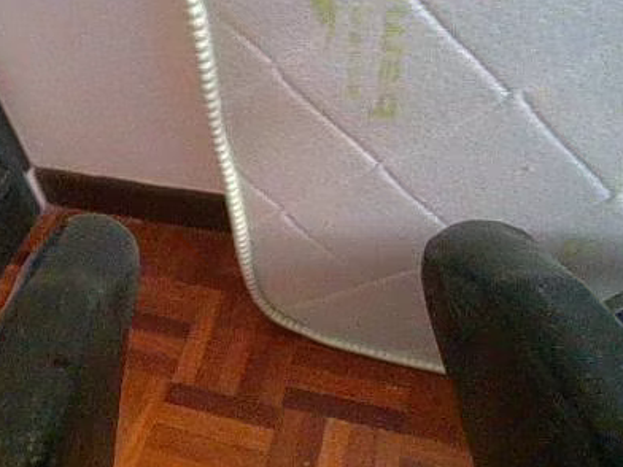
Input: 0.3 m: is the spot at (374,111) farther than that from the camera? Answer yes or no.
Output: yes
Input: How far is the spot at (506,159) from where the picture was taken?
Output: approximately 0.436 m
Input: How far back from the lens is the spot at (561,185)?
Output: approximately 0.442 m
